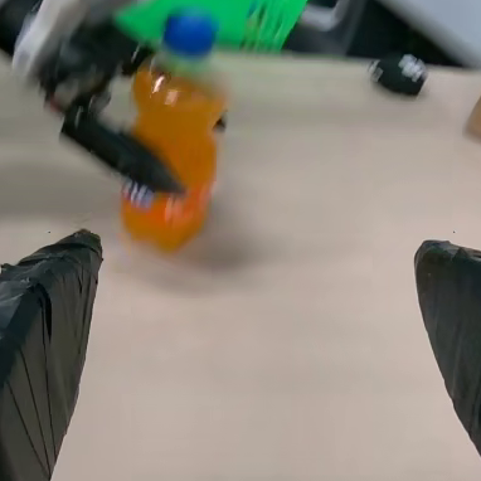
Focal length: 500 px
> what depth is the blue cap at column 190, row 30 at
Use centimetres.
Approximately 27.4 cm
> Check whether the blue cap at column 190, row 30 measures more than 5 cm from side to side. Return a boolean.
False
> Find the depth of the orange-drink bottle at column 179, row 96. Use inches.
Approximately 11.1 in
